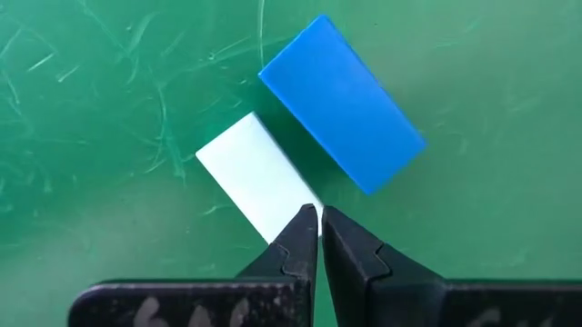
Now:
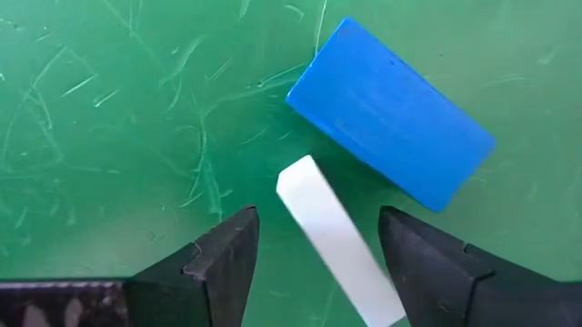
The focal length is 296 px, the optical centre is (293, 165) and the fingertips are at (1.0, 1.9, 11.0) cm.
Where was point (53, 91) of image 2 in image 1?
[16, 68]
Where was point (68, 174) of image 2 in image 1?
[40, 146]
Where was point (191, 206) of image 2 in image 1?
[157, 171]
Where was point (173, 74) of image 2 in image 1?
[129, 48]
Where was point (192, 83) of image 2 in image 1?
[148, 57]
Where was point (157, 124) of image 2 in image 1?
[119, 97]
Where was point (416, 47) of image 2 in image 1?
[353, 19]
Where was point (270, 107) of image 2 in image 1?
[222, 78]
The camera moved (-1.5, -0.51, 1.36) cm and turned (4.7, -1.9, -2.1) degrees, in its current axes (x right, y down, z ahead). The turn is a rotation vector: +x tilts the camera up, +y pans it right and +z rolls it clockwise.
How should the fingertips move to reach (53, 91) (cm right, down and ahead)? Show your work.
Same point in image 1: (16, 68)
Lens distortion: small
With the camera's turn undone = (16, 68) rotated by (-4.7, 1.9, 2.1) degrees = (43, 87)
Disparity in x = 43 - 53 = -10 px
Pixels from centre = 43 - 293 = -250 px
Depth = (focal length * move right - pixels from centre * move ahead) / disparity = (296 * (-1.5) - (-250) * 1.36) / (-10) = (-444 - (-340)) / (-10) = -104 / (-10) = 10.4 cm
Right of the camera ≈ -8.6 cm
Down from the camera ≈ -2.7 cm
From the fingertips = (right, down, depth) - fingertips = (-8.6, -2.7, 10.4) - (1.0, 1.9, 11.0) = (-9.6, -4.6, -0.6) cm
Between the fingers? no
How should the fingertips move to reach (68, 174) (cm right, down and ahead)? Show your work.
Same point in image 1: (40, 146)
Lens distortion: small, but there's too little parallax to triangulate reliably
Depth ≈ 11.0 cm
Right of the camera = (x - centre x) * depth / focal length = (68 - 293) * 11.0 / 296 = -8.4 cm
Down from the camera = (y - centre y) * depth / focal length = (174 - 165) * 11.0 / 296 = 0.3 cm
From the fingertips = (right, down, depth) - fingertips = (-8.4, 0.3, 11.0) - (1.0, 1.9, 11.0) = (-9.4, -1.6, 0.0) cm
Between the fingers? no
